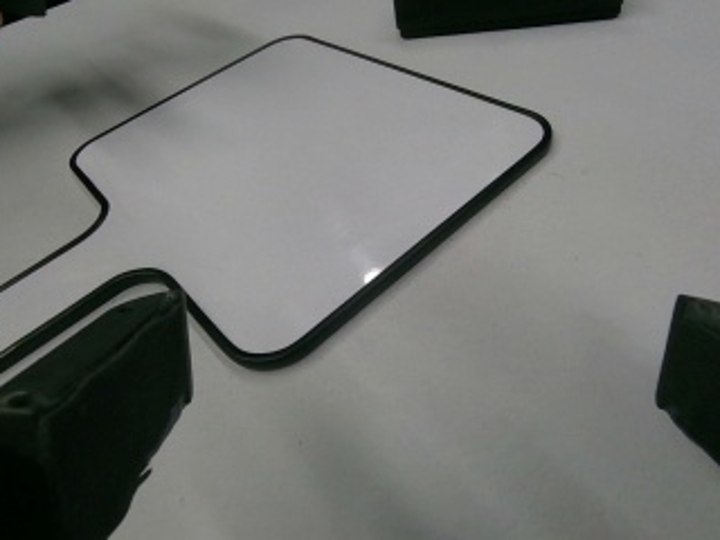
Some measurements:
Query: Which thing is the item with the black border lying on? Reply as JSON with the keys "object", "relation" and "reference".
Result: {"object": "black-bordered white board", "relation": "on", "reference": "pale flat surface"}
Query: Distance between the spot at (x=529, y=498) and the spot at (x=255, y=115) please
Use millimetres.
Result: The 3D distance between the spot at (x=529, y=498) and the spot at (x=255, y=115) comes to 220 mm.
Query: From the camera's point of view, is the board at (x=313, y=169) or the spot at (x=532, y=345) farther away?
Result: Seen from the camera, of the spot at (x=532, y=345) and the board at (x=313, y=169) the further one is the board at (x=313, y=169).
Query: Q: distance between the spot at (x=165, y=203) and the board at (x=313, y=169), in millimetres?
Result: The distance from the spot at (x=165, y=203) to the board at (x=313, y=169) is 70 mm.
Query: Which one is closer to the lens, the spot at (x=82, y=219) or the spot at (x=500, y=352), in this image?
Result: The spot at (x=82, y=219) and the spot at (x=500, y=352) differ in depth, and the closer of them is the spot at (x=500, y=352).
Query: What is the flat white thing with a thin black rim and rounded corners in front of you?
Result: a small whiteboard
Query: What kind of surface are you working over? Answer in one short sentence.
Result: I am working over a plain, smooth, whitish-grey surface, like a tabletop.
